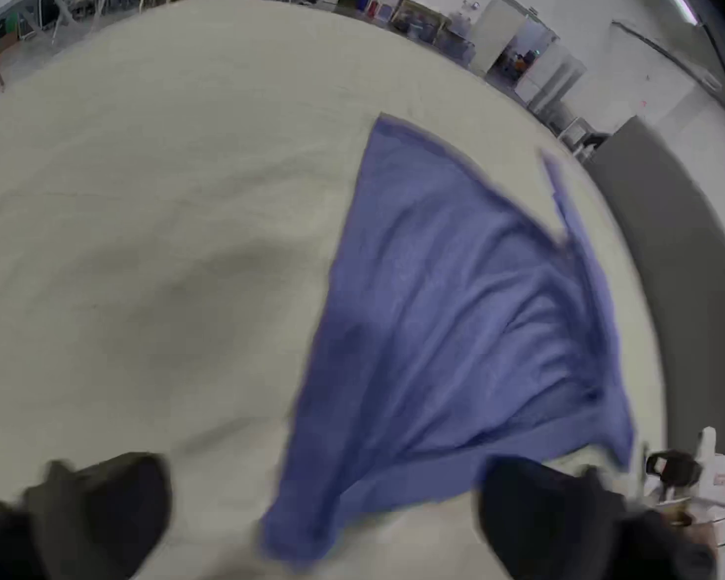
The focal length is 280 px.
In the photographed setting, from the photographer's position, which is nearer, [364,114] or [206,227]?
[206,227]

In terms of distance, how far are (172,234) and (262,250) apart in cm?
6.8

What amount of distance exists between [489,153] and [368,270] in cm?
39.5

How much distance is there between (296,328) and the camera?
0.178m

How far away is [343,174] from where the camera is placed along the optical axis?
25.4 cm

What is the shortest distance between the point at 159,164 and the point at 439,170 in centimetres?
30.0

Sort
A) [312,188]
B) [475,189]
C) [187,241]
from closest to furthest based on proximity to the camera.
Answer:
[187,241]
[312,188]
[475,189]

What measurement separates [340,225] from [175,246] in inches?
5.00

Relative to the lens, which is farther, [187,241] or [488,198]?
[488,198]

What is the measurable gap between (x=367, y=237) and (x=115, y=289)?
0.642 ft

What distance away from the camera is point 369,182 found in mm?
265

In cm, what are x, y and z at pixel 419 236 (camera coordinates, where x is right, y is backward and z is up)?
(5.2, -25.0, 4.8)

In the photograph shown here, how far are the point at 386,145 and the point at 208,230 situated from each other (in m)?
0.229

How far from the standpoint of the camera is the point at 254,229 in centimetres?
19.2

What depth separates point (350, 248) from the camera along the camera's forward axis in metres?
0.218

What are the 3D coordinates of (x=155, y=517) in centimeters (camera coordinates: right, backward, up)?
(-11.6, -9.2, -12.9)

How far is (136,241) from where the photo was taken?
6.02 inches

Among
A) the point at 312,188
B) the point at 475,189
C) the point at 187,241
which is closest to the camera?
the point at 187,241

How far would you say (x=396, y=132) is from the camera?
0.334 meters

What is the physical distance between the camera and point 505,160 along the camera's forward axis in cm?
46.5

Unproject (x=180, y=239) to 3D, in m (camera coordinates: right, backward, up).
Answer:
(-0.125, -0.167, 0.039)

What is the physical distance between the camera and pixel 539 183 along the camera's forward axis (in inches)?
19.82

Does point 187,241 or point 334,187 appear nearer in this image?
point 187,241
